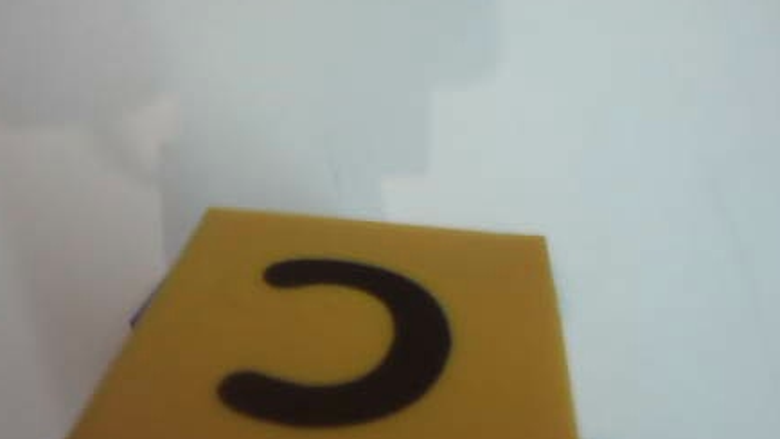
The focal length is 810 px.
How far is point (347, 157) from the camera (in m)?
0.209
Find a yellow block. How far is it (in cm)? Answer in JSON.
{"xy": [327, 436], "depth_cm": 8.2}
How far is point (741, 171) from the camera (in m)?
0.227
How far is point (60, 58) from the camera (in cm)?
19.7
